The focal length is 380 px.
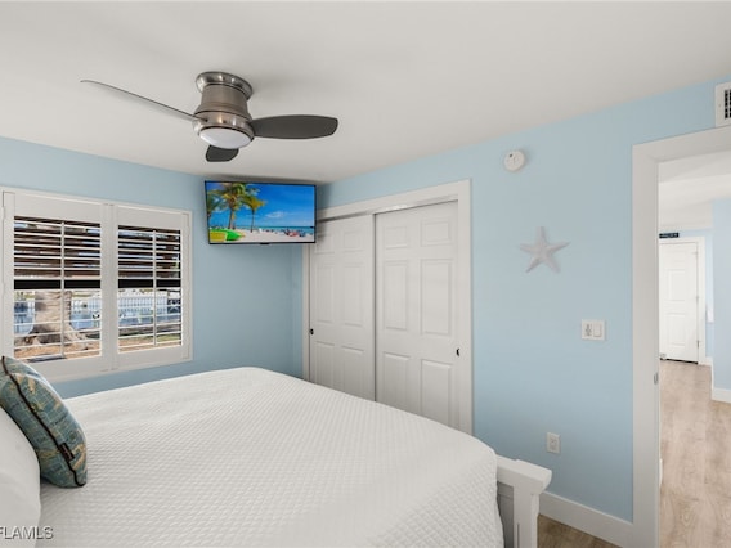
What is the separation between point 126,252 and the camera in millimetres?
2959

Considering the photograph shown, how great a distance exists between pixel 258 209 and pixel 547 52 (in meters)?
2.49

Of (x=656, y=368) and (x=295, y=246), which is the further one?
(x=295, y=246)

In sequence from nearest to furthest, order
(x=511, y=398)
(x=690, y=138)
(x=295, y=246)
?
(x=690, y=138)
(x=511, y=398)
(x=295, y=246)

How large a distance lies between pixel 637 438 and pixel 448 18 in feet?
7.03

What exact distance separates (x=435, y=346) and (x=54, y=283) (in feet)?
8.86

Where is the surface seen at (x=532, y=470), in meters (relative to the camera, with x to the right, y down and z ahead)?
(0.61, 0.72, 1.37)

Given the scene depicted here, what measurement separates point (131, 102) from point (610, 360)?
8.22ft

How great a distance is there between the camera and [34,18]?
136cm

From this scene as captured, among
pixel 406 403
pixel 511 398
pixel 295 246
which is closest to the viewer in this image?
pixel 511 398

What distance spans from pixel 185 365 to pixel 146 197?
1403mm

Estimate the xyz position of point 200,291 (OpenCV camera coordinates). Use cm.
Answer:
(-142, 15, 331)

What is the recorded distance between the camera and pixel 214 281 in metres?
3.40

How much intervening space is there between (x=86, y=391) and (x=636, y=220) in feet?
12.0

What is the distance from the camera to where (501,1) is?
1247mm

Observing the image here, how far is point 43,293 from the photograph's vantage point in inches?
103

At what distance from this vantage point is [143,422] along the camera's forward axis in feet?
5.29

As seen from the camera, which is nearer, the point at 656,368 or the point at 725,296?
the point at 656,368

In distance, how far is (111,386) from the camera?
2.89m

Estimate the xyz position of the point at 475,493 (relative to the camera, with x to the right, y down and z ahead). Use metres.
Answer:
(0.36, 0.72, 1.24)

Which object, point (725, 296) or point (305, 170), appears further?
point (725, 296)

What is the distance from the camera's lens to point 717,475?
257 cm

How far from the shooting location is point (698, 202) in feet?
13.9
